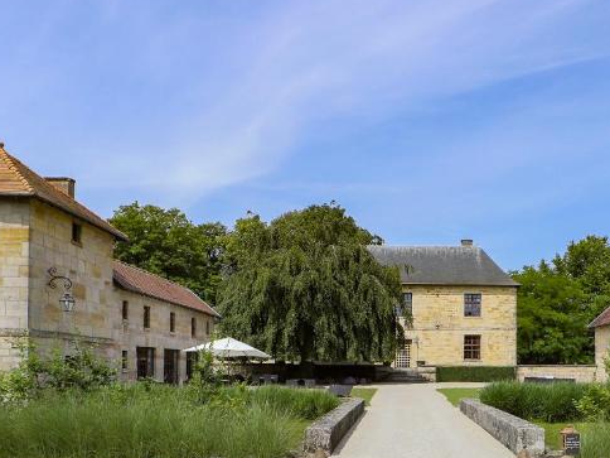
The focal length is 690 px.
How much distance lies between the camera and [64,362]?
11.0m

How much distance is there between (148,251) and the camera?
159 feet

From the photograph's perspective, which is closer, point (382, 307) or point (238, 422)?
point (238, 422)

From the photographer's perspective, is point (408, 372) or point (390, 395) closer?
point (390, 395)

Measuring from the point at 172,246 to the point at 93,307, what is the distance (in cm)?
2747

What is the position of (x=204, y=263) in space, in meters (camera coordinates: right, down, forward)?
(-7.06, 2.60, 51.54)

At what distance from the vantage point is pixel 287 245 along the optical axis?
1320 inches

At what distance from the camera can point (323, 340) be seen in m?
28.9

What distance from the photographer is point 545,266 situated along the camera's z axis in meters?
51.3

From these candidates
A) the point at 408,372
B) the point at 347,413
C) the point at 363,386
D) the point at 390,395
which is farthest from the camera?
the point at 408,372

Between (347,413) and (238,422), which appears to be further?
(347,413)

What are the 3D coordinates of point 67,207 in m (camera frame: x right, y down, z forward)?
(-6.20, -0.49, 19.66)

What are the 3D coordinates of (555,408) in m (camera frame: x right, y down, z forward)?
(5.76, 4.13, 14.92)

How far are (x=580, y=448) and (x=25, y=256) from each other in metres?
14.6

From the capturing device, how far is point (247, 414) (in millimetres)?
9450

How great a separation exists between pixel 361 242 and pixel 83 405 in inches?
1131

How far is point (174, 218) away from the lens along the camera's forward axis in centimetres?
5045

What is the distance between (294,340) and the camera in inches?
1153

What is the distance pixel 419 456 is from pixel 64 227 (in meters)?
13.3

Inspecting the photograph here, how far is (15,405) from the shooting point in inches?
389

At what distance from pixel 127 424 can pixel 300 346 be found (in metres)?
21.1

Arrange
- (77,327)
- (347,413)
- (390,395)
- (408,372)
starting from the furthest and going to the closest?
(408,372), (390,395), (77,327), (347,413)

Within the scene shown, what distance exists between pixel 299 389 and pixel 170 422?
10213mm
